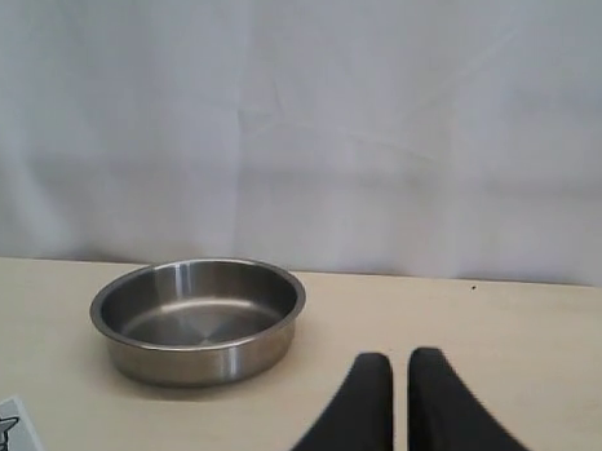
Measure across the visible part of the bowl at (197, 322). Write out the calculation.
True size ≈ 15.9 cm
Opposite edges: (93, 322), (295, 322)
Size in pixels = 295 - 93 = 202 px
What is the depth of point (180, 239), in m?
0.721
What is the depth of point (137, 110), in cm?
65.8
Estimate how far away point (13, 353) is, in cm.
54.5
